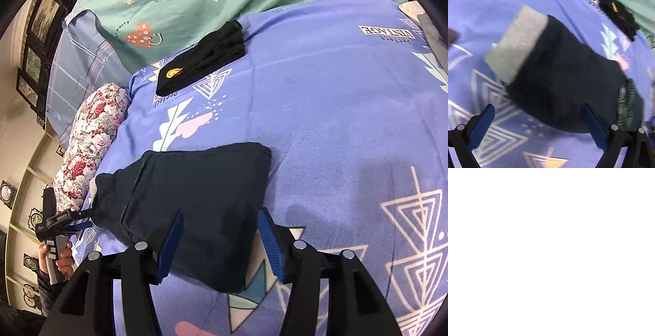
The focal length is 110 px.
- closest between the dark navy pants located at (561,74) and the green plaid drawstring located at (625,103): dark navy pants
- point (520,163) observed depth (centimeters): 10.5
- point (567,71) observed depth (centimeters): 13.9
